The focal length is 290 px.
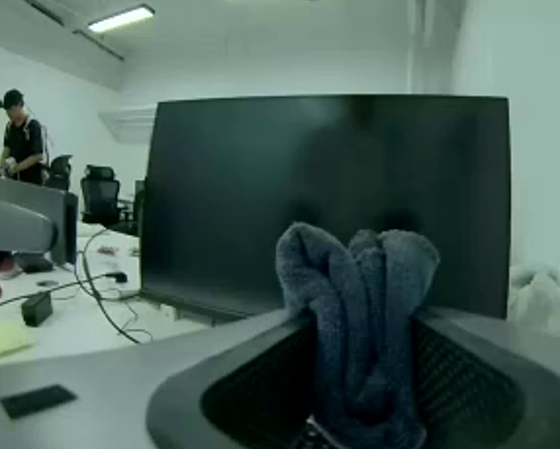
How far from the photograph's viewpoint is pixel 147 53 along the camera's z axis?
4.72 metres

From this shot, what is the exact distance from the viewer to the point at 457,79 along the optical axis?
229.7 centimetres

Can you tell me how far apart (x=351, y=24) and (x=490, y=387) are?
4035mm

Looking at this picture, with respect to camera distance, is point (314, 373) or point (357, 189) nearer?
point (314, 373)

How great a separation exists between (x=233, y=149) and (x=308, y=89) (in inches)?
133.97

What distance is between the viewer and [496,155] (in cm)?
31.9

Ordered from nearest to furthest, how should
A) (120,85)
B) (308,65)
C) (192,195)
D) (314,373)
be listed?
(314,373)
(192,195)
(308,65)
(120,85)

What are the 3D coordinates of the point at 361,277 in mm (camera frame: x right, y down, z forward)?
(26, 18, 99)

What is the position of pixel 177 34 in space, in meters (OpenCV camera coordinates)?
(-1.798, -2.862, 4.188)

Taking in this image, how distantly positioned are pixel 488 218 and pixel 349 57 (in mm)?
3551

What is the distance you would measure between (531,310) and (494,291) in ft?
0.72

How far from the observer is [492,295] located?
33.4 cm

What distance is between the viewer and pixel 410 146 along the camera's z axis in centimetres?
36.8

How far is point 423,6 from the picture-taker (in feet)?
7.08

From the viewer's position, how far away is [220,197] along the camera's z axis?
0.49 meters

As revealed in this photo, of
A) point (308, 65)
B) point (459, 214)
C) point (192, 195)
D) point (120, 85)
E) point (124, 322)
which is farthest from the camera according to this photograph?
point (120, 85)

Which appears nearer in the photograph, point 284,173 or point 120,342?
point 284,173

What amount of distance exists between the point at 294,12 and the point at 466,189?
388.9cm

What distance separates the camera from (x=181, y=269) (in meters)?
0.53

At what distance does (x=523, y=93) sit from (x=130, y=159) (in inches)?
227.53

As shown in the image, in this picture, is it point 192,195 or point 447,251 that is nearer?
point 447,251

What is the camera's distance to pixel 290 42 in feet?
11.54

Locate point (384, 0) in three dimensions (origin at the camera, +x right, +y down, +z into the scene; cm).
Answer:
(106.8, -253.7, 261.0)
